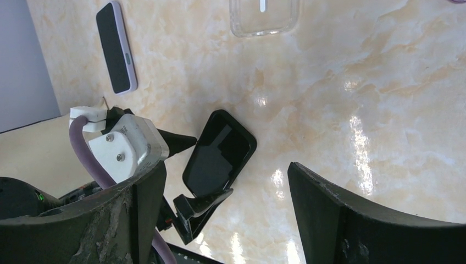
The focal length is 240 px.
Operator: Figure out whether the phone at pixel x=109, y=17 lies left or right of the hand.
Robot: left
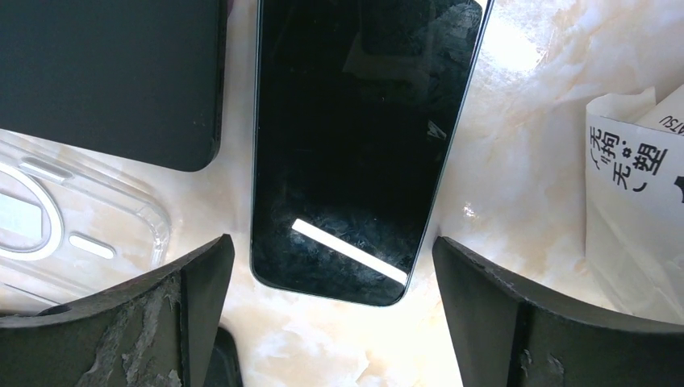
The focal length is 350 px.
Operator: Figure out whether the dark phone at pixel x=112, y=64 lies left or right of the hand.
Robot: left
